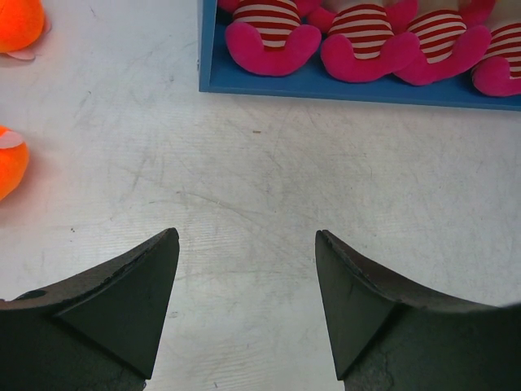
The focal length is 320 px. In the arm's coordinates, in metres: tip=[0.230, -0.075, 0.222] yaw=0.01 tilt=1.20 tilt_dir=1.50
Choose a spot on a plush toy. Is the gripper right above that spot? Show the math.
Plush toy: at (270, 42)
Spot straight below the gripper: (215, 270)
Offset right in the image ≈ 0.043 m
Offset up in the image ≈ 0.248 m
Image right, in the arm's axes = (cos(yaw), sin(yaw)) = (cos(0.01), sin(0.01)) = (1.000, 0.010)
Image up, in the arm's axes = (-sin(yaw), cos(yaw)) = (-0.010, 1.000)
Move = offset right * image right + offset up * image up = 0.043 * (1.000, 0.010) + 0.248 * (-0.010, 1.000) = (0.041, 0.248) m
New position = tip + move = (0.230, -0.075) + (0.041, 0.248) = (0.271, 0.173) m
Length of the move = sqrt(0.041^2 + 0.248^2) = 0.251 m
Lined up (within 0.02 m)? 0.251 >= 0.02, so no
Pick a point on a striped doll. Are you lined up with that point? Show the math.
Striped doll: at (454, 42)
Spot straight below the gripper: (215, 270)
Offset right in the image ≈ 0.274 m
Offset up in the image ≈ 0.279 m
Image right, in the arm's axes = (cos(yaw), sin(yaw)) = (cos(0.01), sin(0.01)) = (1.000, 0.010)
Image up, in the arm's axes = (-sin(yaw), cos(yaw)) = (-0.010, 1.000)
Move = offset right * image right + offset up * image up = 0.274 * (1.000, 0.010) + 0.279 * (-0.010, 1.000) = (0.271, 0.282) m
New position = tip + move = (0.230, -0.075) + (0.271, 0.282) = (0.501, 0.207) m
Length of the move = sqrt(0.271^2 + 0.282^2) = 0.391 m
Lined up (within 0.02 m)? 0.391 >= 0.02, so no
